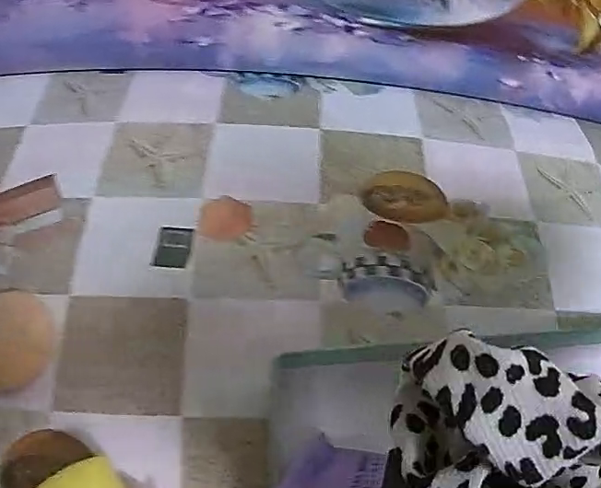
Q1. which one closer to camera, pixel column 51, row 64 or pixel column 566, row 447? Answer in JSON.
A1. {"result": "pixel column 566, row 447"}

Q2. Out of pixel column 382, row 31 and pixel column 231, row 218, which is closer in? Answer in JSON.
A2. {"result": "pixel column 231, row 218"}

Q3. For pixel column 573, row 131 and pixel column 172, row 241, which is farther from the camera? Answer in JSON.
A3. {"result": "pixel column 573, row 131"}

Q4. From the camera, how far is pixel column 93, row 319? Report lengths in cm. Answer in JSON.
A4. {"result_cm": 27.1}

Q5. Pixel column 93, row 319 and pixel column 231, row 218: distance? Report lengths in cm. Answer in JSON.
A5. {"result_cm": 9.2}

